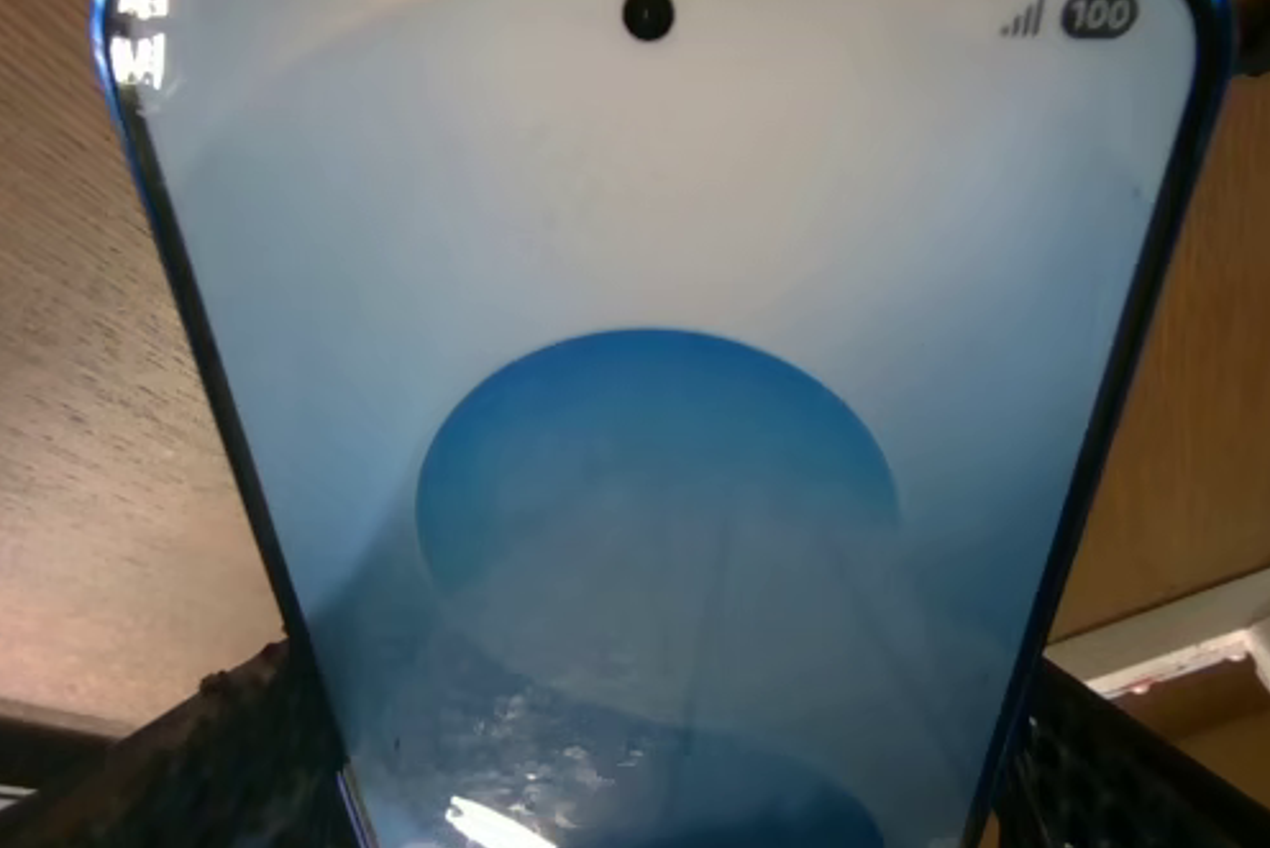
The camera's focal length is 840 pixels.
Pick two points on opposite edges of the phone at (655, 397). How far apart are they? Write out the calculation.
Actual size ≈ 7.5 cm
Endpoints: (211, 397), (1120, 397)
Size in pixels = 1120 − 211 = 909 px
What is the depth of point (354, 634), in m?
0.08
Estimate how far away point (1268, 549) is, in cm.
41.4
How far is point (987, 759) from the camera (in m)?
0.09
